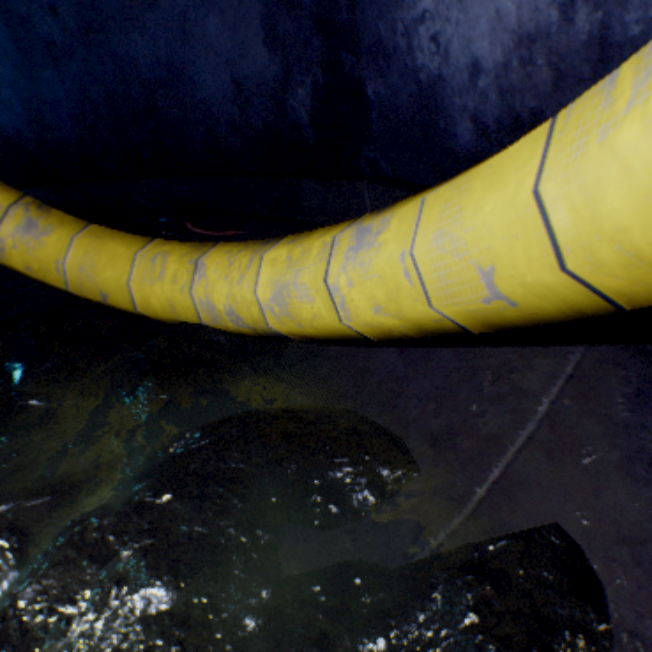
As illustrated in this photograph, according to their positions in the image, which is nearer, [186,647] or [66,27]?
[186,647]

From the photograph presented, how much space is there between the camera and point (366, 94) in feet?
9.03

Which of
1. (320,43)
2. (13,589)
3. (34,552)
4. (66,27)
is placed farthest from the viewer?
(66,27)

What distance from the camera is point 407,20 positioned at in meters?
2.27

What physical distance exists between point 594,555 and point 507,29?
1.54 metres

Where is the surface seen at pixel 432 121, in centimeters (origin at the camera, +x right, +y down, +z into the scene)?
(43, -81, 235)

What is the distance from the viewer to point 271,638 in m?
1.26

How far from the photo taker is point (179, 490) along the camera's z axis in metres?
1.67

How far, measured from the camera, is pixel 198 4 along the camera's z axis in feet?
11.5

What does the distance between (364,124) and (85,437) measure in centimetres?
193

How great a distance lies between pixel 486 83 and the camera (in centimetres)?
199

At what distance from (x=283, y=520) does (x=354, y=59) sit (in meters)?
2.12

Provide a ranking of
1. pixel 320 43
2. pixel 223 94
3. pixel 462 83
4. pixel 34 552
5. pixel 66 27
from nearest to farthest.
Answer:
pixel 34 552, pixel 462 83, pixel 320 43, pixel 223 94, pixel 66 27

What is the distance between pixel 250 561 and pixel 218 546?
0.32 ft

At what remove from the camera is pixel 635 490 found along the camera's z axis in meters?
1.26

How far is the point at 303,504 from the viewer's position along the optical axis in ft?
5.46

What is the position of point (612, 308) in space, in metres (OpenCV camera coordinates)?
(0.53, -0.03, 1.06)

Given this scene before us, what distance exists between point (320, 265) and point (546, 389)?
802 millimetres

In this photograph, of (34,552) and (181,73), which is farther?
(181,73)

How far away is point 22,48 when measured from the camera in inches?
195

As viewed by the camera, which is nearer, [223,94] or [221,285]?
[221,285]

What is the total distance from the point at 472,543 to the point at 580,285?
0.71m

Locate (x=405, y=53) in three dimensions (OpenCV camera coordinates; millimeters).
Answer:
(319, -1081, 2359)
